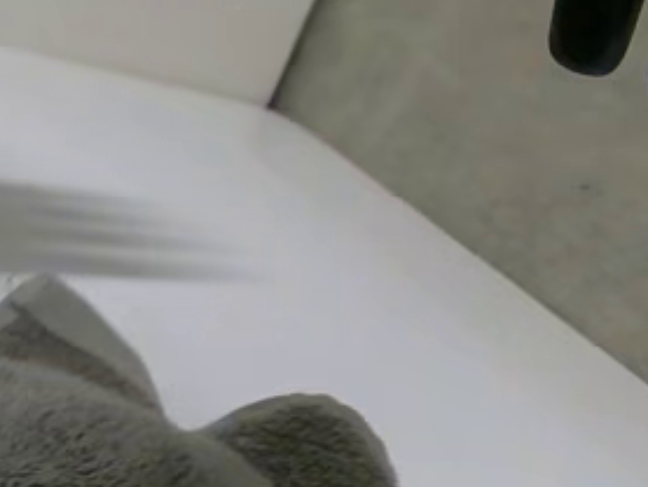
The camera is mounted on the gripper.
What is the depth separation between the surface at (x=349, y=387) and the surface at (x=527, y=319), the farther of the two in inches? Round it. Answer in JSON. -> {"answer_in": 10}
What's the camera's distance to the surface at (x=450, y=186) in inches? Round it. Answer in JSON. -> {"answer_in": 33}
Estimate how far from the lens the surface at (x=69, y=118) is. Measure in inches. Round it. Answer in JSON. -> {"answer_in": 26}
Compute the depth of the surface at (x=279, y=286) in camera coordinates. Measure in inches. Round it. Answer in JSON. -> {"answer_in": 21}
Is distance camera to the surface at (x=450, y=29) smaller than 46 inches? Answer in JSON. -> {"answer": true}
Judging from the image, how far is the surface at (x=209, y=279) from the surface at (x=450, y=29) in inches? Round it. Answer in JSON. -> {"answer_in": 18}
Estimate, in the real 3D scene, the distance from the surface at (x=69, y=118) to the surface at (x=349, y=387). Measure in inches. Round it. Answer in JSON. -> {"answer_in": 13}
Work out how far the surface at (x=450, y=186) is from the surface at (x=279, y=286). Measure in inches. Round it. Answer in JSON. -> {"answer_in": 13}
